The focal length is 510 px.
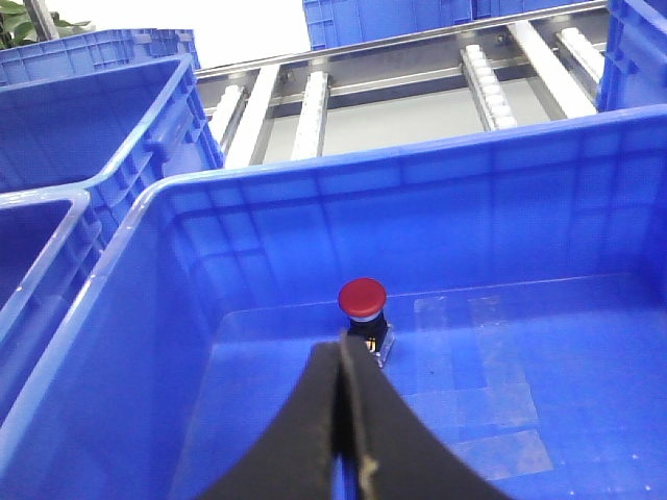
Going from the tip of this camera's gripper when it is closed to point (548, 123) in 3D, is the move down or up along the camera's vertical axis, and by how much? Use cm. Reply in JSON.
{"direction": "up", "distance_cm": 11.8}

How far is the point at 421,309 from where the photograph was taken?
482 millimetres

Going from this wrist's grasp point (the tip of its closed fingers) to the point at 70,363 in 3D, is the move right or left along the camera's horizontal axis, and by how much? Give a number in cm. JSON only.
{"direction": "left", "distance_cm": 15.5}

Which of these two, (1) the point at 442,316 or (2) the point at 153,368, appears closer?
(2) the point at 153,368

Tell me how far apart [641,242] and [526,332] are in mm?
123

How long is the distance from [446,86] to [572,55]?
0.737ft

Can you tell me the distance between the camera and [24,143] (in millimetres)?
786

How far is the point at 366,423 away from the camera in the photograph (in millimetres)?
79

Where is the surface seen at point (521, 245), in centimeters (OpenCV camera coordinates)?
(16.7, 0.6, 44.9)

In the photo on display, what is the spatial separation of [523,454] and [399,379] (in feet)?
0.357

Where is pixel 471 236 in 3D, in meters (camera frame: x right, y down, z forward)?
(0.123, -0.001, 0.445)

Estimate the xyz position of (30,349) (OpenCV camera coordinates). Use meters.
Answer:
(-0.199, 0.074, 0.343)

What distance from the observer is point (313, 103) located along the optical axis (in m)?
0.938

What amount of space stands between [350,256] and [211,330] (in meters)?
0.155

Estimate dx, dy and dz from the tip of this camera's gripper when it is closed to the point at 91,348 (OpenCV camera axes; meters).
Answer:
(-0.151, 0.036, 0.205)

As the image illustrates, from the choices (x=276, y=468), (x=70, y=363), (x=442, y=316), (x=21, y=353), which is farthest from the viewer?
(x=442, y=316)

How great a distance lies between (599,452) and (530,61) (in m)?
0.660

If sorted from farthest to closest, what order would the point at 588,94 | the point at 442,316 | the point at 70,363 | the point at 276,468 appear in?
the point at 588,94, the point at 442,316, the point at 70,363, the point at 276,468

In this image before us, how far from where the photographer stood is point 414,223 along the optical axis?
43.9 centimetres

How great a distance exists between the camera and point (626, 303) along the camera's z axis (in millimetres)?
444

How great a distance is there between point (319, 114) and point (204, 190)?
1.673 ft

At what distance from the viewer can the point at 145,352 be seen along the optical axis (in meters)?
0.380

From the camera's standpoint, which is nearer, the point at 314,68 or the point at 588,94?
the point at 588,94

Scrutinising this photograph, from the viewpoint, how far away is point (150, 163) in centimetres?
54.5

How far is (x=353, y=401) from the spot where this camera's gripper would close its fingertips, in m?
0.031

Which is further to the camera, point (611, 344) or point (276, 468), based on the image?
point (611, 344)

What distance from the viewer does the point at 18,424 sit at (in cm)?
26.5
